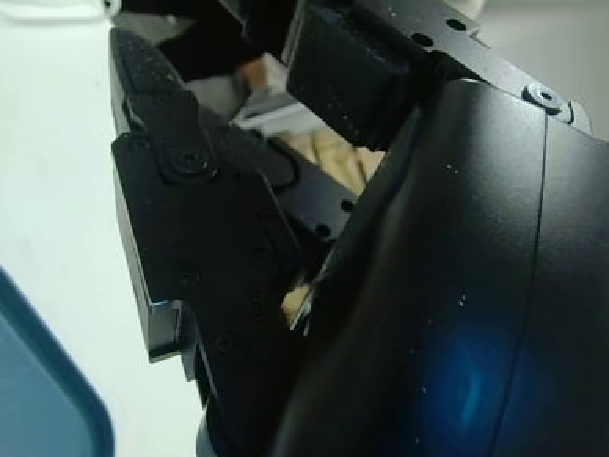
### At what distance from the camera does the spot at (438,376) appear?
a. 3.5 cm
b. 8.4 cm
c. 13.0 cm
d. 5.4 cm
d. 5.4 cm

### At what distance from the camera does the spot at (110,278) appear?
a. 36.3 cm
b. 65.0 cm
c. 20.2 cm
d. 116.4 cm
a. 36.3 cm

### At what distance from the camera does the spot at (517,33) appear?
a. 274.8 cm
b. 563.1 cm
a. 274.8 cm

### At what distance from the camera does the spot at (52,390) appear?
a. 51.5 cm
b. 7.3 cm
c. 26.9 cm
d. 14.0 cm
c. 26.9 cm

### At what distance from the camera does the spot at (138,209) appear?
a. 7.8 cm
b. 13.6 cm
a. 7.8 cm

### At what distance from the camera does the spot at (24,41) appear?
a. 32.9 cm
b. 126.9 cm
c. 64.6 cm
a. 32.9 cm

### distance from camera to the spot at (94,281)?
a. 16.1 cm
b. 34.0 cm
b. 34.0 cm

